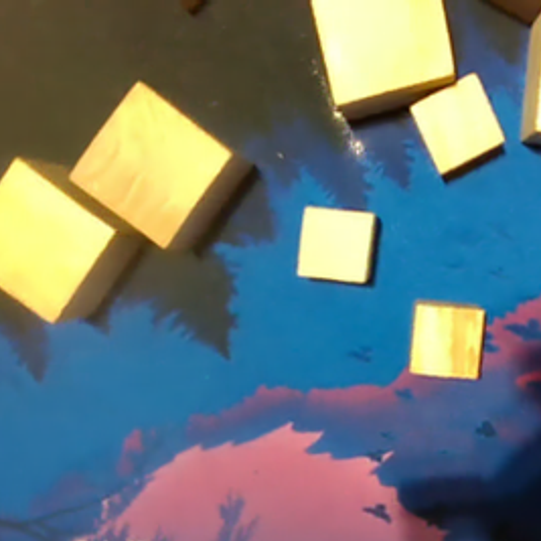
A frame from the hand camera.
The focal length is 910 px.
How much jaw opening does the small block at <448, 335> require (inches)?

About 1.2 in.

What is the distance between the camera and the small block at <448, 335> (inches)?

About 15.3 in.

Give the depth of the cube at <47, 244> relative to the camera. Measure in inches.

About 14.9 in.

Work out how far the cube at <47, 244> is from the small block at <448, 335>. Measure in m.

About 0.171 m.

